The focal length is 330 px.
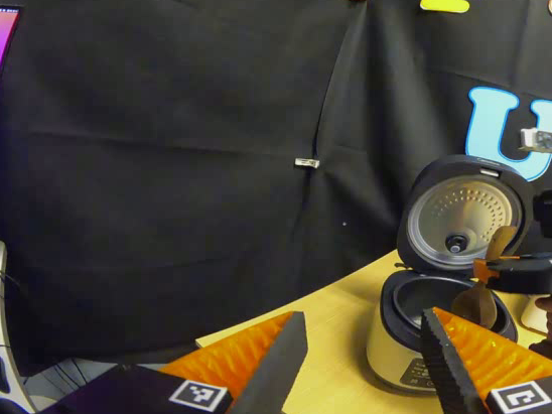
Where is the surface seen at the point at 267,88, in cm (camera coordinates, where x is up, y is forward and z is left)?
(40.9, 93.3, 4.1)

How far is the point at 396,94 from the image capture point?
0.990 m

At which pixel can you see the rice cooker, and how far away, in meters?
[400,348], 0.376 meters

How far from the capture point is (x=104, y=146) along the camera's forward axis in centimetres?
69.0

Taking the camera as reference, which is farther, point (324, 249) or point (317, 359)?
point (324, 249)

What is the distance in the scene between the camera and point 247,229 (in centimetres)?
109.0

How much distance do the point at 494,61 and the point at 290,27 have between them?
0.684 meters

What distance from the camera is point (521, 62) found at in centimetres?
68.5

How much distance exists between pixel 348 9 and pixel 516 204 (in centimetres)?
104.6

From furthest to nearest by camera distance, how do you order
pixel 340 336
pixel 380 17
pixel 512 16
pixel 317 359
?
pixel 380 17 > pixel 512 16 > pixel 340 336 > pixel 317 359

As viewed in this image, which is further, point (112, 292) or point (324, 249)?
point (324, 249)

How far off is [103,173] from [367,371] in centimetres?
73.4

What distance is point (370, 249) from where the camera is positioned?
3.924 ft

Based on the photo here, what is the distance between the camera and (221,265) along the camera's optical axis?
106.6 cm

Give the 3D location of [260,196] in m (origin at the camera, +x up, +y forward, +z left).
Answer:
(0.037, 1.079, 0.053)

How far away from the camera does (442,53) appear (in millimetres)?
864

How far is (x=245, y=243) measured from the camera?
110.3cm

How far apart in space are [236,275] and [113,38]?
90.4 cm
